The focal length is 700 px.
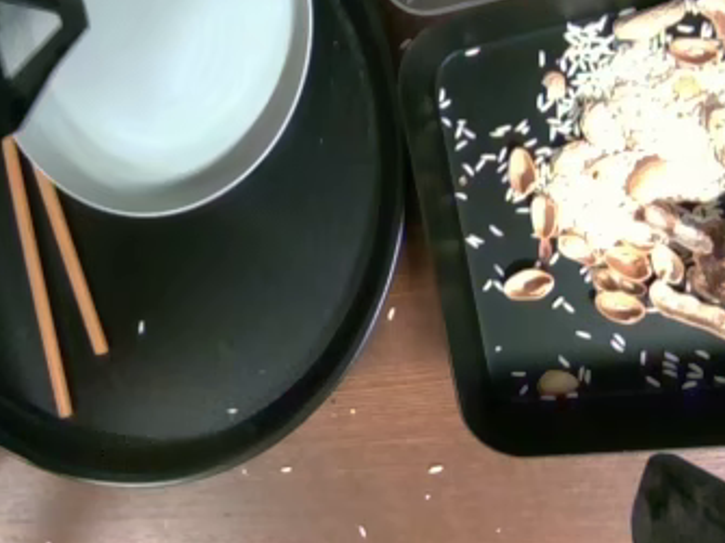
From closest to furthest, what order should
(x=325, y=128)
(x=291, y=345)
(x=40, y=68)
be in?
1. (x=40, y=68)
2. (x=325, y=128)
3. (x=291, y=345)

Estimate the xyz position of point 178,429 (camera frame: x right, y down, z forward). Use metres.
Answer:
(-0.105, 0.089, 0.395)

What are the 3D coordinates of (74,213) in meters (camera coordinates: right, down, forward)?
(-0.163, -0.033, 0.383)

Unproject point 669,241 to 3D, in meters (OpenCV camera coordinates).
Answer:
(0.130, -0.013, 0.311)

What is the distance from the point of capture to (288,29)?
332 millimetres

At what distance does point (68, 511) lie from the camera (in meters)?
0.433

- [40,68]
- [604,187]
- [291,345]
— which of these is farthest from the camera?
[291,345]

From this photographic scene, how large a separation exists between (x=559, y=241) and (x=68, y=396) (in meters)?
0.289

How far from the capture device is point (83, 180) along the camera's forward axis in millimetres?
363

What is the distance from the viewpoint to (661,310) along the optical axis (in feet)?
1.050

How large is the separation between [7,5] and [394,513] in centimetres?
30.4

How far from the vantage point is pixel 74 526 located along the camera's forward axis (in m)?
0.434

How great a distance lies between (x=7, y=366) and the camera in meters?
0.417

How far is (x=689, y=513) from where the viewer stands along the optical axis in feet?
0.287

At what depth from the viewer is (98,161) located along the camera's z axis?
1.207 ft

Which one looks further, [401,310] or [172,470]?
[172,470]

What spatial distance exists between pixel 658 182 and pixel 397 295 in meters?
0.127

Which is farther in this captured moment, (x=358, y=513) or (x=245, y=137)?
(x=358, y=513)

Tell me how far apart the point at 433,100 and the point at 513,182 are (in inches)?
2.07

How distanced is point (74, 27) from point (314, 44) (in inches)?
4.36

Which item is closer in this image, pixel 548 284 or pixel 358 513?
pixel 548 284

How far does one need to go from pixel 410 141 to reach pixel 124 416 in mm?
229

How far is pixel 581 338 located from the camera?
1.091 feet
